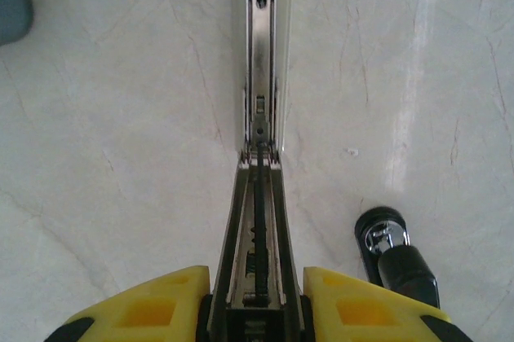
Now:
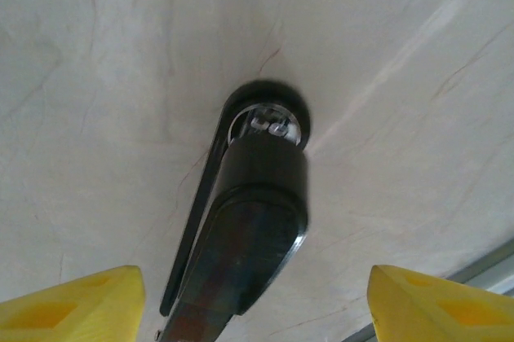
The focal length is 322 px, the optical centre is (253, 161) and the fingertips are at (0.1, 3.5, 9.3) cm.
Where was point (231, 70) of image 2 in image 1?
[347, 219]
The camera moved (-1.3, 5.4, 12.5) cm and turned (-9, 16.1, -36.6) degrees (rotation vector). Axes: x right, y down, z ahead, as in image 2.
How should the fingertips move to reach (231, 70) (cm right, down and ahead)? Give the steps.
Same point in image 1: (347, 219)
Lens distortion: small
Without the rotation = (347, 219) rotated by (9, -16.1, 36.6) degrees = (224, 185)
Shift in y = 185 - 70 = 115 px
Pixels from centre = 185 - 161 = 24 px
Depth = (focal length · move down - pixels from centre · move ahead) / shift = (322 · 5.4 - 24 · 12.5) / 115 = (1738.8 - 300) / 115 = 1438.8 / 115 = 12.5 cm
Right of the camera = (x - centre x) · depth / focal length = (231 - 253) · 12.5 / 322 = -0.9 cm
Down from the camera = (y - centre y) · depth / focal length = (70 - 161) · 12.5 / 322 = -3.5 cm
From the fingertips = (right, down, depth) - fingertips = (-0.9, -3.5, 12.5) - (0.1, 3.5, 9.3) = (-1.0, -7.0, 3.2) cm
Between the fingers? no
